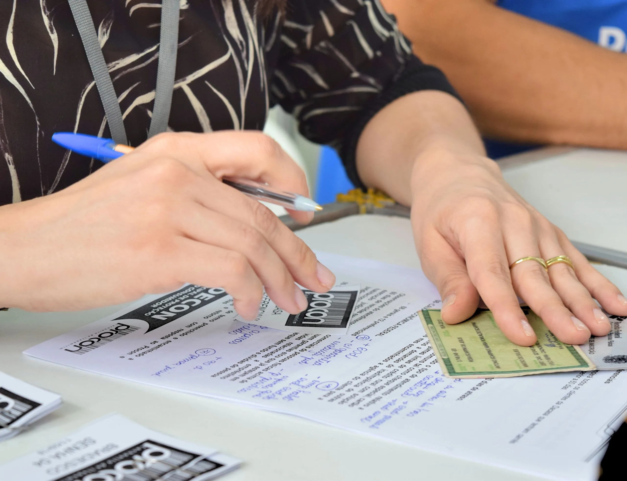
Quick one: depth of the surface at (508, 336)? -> The surface at (508, 336) appears at a camera distance of 48.7 centimetres.
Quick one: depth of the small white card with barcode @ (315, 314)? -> The small white card with barcode @ (315, 314) appears at a camera distance of 52.5 centimetres.
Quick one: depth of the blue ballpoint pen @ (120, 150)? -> The blue ballpoint pen @ (120, 150) appears at a camera distance of 50.7 centimetres.
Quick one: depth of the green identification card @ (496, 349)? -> The green identification card @ (496, 349) appears at a camera distance of 48.3 centimetres.
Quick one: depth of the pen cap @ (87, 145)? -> The pen cap @ (87, 145) appears at a camera distance of 51.4 centimetres.
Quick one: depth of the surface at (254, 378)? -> The surface at (254, 378) appears at a camera distance of 45.8 centimetres.
